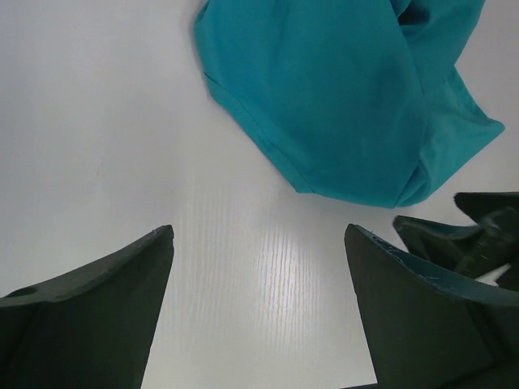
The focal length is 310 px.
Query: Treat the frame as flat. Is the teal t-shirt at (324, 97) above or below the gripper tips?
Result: The teal t-shirt at (324, 97) appears above the gripper tips in the frame.
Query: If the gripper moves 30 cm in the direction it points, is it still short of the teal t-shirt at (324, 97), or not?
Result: No.
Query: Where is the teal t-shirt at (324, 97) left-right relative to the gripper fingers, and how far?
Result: Estimate: 0.065 m right.
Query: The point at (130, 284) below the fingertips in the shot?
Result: Yes.
